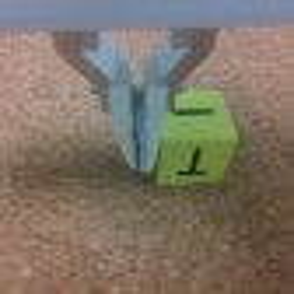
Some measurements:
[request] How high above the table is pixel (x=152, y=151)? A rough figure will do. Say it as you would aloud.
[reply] One inch
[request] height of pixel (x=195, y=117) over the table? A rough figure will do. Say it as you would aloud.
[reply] One inch
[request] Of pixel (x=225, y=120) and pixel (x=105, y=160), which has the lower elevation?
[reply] Pixel (x=105, y=160)
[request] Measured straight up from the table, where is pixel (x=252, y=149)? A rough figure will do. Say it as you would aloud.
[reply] Zero inches
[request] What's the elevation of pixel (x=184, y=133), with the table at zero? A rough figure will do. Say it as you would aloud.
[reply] One inch
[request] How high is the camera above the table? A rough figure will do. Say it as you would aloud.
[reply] Six inches
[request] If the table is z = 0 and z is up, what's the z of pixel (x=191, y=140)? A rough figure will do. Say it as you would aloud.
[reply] One inch
